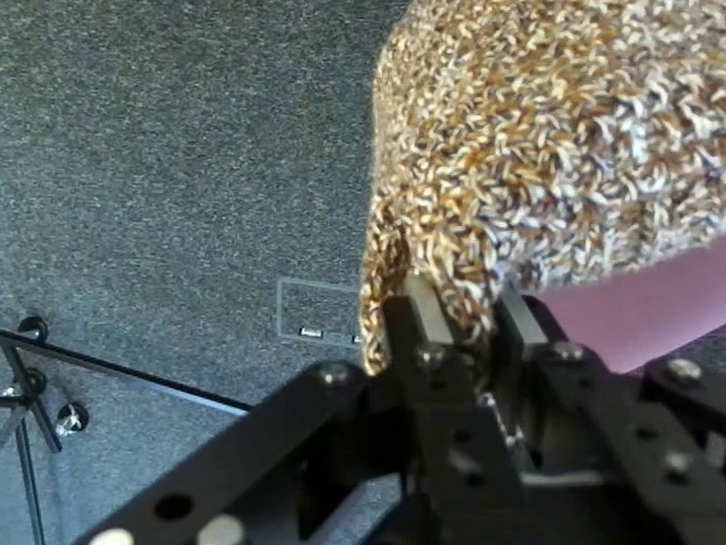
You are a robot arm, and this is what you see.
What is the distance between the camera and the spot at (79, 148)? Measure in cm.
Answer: 156.6 cm.
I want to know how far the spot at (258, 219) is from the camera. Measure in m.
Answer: 1.633 m.
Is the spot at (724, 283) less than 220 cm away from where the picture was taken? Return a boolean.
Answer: True
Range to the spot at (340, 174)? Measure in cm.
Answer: 152.8 cm.
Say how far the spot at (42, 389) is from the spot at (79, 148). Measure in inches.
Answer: 34.9 in.
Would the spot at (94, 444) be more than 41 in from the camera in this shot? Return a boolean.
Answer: True
